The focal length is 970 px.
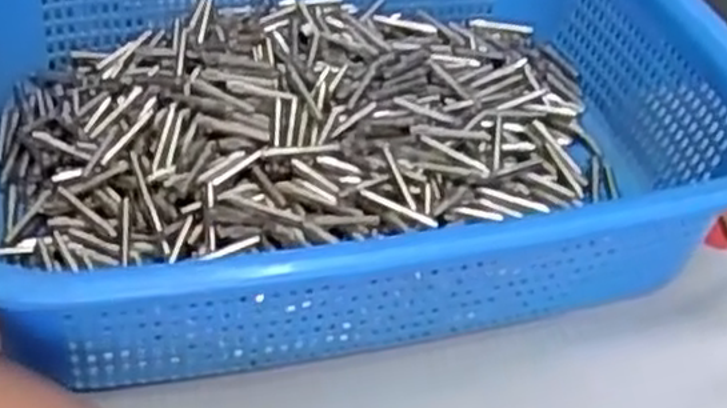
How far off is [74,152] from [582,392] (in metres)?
0.199

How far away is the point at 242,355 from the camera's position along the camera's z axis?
0.306m

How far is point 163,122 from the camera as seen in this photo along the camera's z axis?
36.3cm

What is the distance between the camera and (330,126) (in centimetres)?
37.0

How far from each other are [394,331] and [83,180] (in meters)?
0.127

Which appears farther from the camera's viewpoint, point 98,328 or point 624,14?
point 624,14

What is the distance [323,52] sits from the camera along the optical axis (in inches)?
15.66

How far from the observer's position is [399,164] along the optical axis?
0.364 metres

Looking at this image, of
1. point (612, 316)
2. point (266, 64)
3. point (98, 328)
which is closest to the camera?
point (98, 328)

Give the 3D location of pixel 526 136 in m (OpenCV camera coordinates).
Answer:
(0.065, -0.028, 0.396)

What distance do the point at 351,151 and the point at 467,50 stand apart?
0.095m

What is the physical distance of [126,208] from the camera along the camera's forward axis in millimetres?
349

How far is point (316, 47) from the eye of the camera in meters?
0.399

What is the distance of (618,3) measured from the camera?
41.9cm

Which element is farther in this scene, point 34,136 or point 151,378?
point 34,136

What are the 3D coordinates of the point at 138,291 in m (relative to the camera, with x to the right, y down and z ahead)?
(-0.058, 0.022, 0.248)

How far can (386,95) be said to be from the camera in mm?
384

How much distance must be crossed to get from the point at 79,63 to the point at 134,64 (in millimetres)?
30

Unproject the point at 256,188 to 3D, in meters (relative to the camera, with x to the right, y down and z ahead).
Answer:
(-0.039, -0.006, 0.352)

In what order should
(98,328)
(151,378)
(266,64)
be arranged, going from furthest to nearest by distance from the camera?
(266,64)
(151,378)
(98,328)

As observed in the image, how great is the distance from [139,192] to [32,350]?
3.36 inches

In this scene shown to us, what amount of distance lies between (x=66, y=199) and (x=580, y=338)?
0.612 ft
